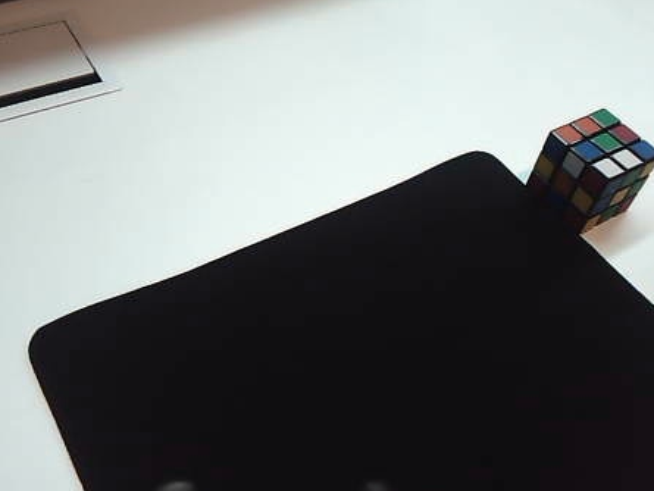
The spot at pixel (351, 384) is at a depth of 39.3 cm.
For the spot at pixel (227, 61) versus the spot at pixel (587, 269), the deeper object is the spot at pixel (227, 61).
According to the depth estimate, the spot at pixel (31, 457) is 35.4 cm from the camera.
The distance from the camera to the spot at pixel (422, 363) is 40.6 cm.
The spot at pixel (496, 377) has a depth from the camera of 40.4 cm.
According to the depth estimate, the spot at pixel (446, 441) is 37.5 cm from the camera.
